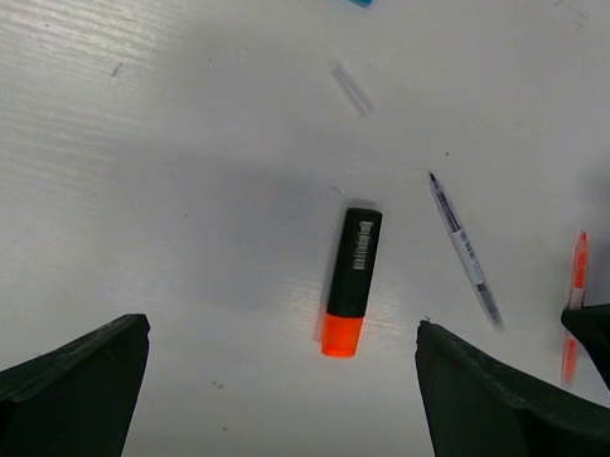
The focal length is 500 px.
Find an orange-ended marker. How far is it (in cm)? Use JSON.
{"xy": [352, 276], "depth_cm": 32.7}
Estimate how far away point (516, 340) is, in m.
0.40
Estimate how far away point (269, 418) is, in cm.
37.5
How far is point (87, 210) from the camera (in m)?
0.29
